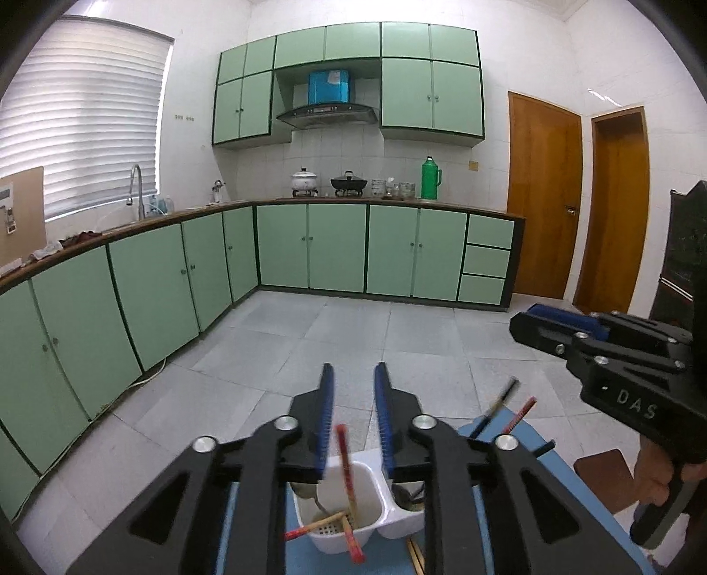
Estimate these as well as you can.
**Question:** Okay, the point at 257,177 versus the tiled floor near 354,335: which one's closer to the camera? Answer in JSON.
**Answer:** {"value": "tiled floor near 354,335"}

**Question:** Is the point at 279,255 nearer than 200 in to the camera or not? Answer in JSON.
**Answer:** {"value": true}

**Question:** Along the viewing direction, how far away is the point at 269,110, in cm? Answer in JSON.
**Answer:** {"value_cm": 176.9}

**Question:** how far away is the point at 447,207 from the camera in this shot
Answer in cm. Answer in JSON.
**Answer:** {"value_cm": 174.8}

